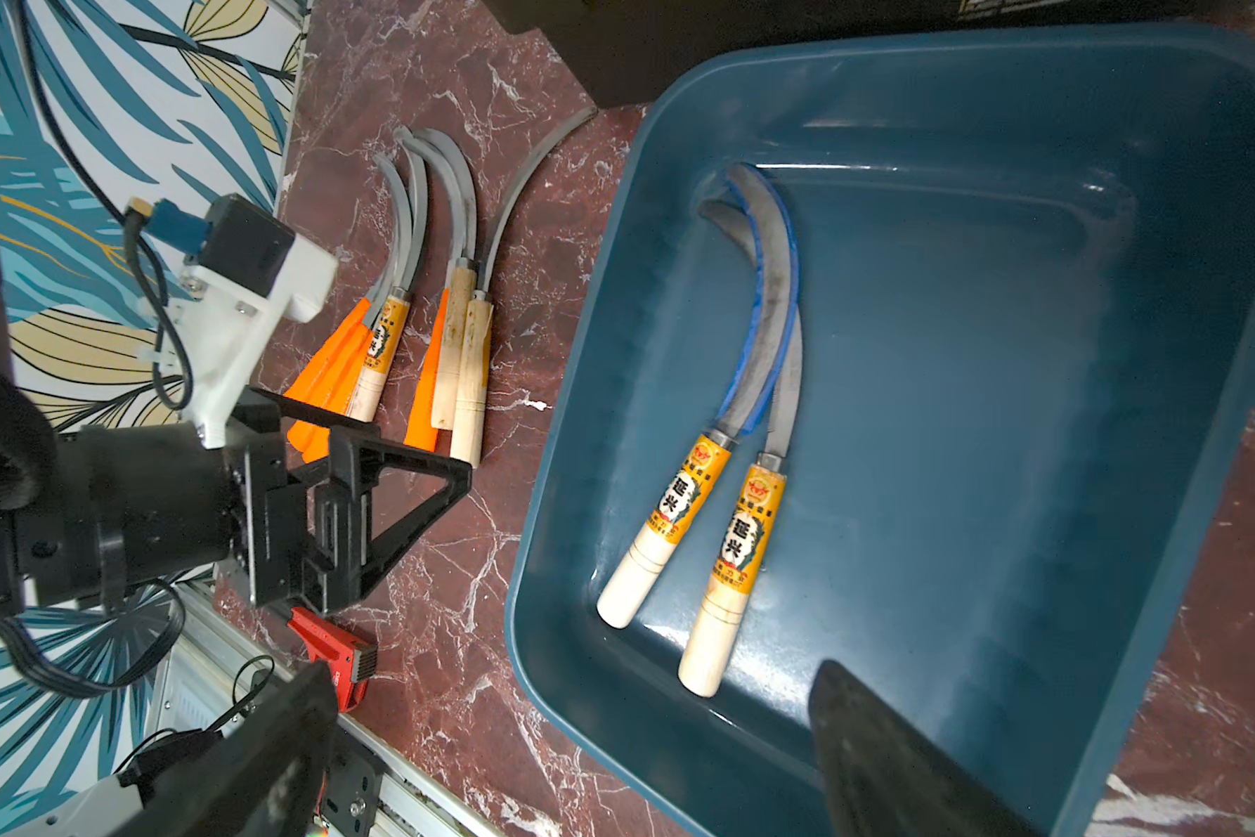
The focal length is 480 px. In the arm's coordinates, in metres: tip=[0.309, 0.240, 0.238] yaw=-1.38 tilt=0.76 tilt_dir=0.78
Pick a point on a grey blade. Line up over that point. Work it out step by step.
Grey blade: at (582, 115)
Going straight down, the gripper lands at: (735, 562)
Gap right in the image ~ -0.102 m
Gap up in the image ~ 0.308 m
Image right, in the arm's axes = (cos(yaw), sin(yaw)) = (cos(-1.38), sin(-1.38)) = (0.190, -0.982)
Image up, in the arm's axes = (-sin(yaw), cos(yaw)) = (0.982, 0.190)
Move = gap right * image right + gap up * image up = -0.102 * (0.190, -0.982) + 0.308 * (0.982, 0.190) = (0.283, 0.159) m
New position = tip + move = (0.309, 0.240) + (0.283, 0.159) = (0.592, 0.399) m
Distance to move = sqrt(0.283**2 + 0.159**2) = 0.325 m
Lined up to begin with (within 0.02 m)? 0.325 >= 0.02, so no
